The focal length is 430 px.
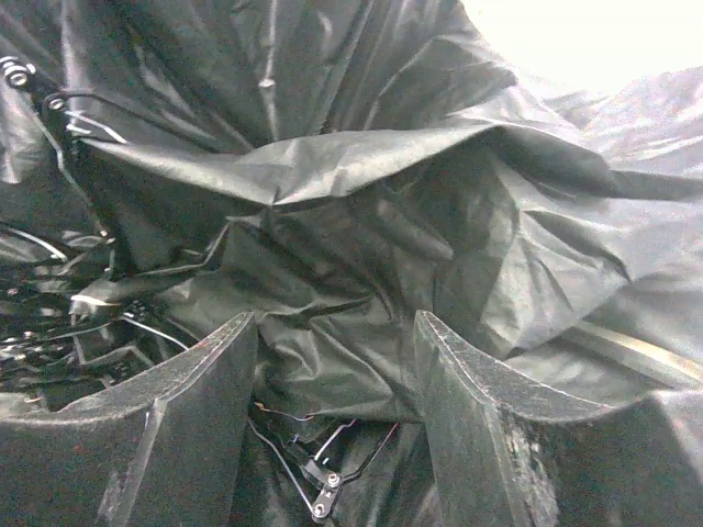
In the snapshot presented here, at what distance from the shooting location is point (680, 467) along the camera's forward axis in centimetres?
3.5

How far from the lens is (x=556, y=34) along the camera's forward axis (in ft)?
1.324

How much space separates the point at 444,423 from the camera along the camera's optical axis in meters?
0.105

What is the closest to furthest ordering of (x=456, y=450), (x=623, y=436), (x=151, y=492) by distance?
(x=623, y=436), (x=151, y=492), (x=456, y=450)

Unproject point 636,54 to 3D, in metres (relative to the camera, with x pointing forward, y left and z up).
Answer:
(0.382, -0.253, 0.190)

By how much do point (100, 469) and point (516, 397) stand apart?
6.5 centimetres

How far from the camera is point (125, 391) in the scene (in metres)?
0.083

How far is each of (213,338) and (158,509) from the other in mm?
50

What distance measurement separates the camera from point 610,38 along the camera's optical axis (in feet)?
1.284

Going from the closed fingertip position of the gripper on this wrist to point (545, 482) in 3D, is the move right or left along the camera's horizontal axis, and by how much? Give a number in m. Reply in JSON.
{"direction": "right", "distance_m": 0.031}

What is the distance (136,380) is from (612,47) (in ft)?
1.534

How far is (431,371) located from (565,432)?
0.077 meters

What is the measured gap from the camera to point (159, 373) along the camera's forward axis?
0.306 ft

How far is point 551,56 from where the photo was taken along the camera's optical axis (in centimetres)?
39.9

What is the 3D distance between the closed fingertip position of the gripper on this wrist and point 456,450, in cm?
6.6

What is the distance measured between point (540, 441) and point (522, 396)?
26 millimetres

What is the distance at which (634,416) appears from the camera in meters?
0.039

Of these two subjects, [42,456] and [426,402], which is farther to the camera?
[426,402]

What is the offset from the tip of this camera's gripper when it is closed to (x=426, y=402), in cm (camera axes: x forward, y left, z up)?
(-1.9, -2.8, -2.2)

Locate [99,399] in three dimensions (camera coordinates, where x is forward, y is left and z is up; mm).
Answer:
(79, 47, -25)

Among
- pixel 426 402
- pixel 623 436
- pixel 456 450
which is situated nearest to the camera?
pixel 623 436

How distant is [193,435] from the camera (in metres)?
0.087

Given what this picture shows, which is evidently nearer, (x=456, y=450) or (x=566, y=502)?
(x=566, y=502)

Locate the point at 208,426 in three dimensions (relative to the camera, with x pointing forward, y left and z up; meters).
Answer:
(0.096, 0.033, -0.036)

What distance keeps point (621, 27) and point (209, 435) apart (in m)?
0.481

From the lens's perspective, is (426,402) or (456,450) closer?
(456,450)
